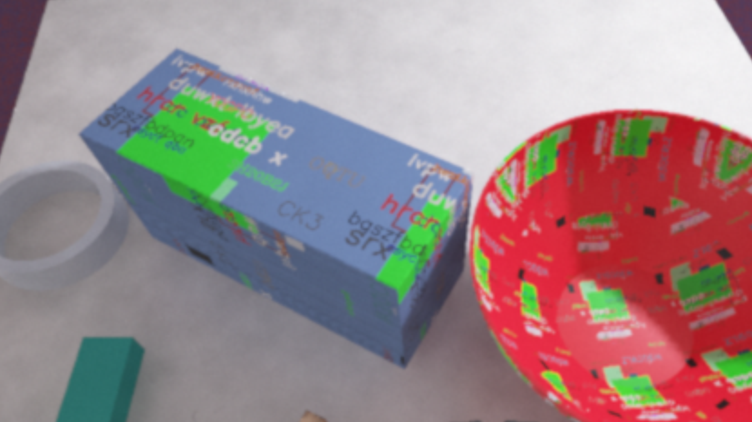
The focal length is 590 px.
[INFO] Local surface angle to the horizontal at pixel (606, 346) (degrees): 0
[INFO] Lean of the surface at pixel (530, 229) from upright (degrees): 40
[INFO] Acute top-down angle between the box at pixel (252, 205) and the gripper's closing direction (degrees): 29
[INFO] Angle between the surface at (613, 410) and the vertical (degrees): 44
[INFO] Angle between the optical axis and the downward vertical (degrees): 36
